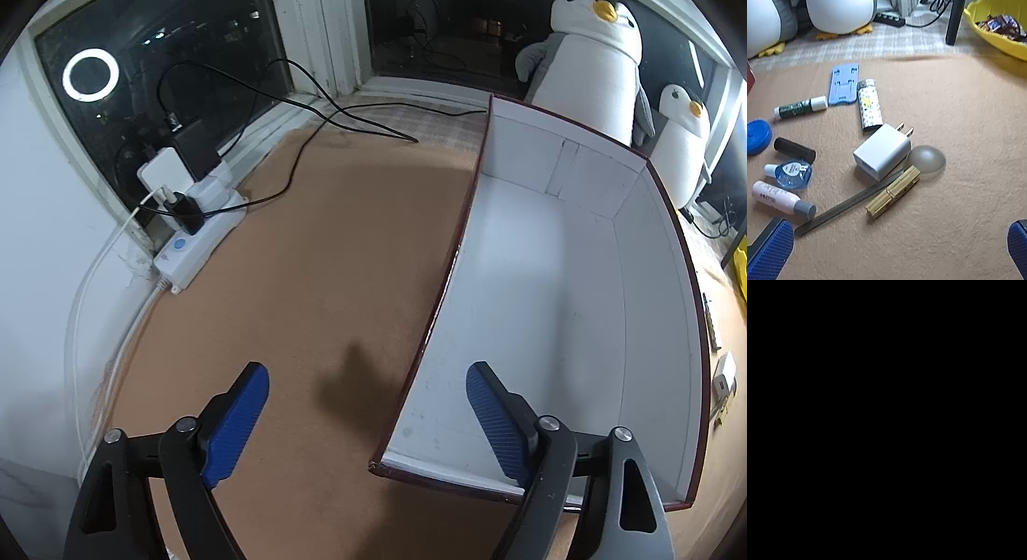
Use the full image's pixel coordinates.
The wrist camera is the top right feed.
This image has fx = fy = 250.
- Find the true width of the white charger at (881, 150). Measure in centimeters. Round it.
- About 5 cm
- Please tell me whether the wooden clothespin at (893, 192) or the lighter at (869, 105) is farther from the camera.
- The lighter
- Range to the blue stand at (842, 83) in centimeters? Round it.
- About 33 cm
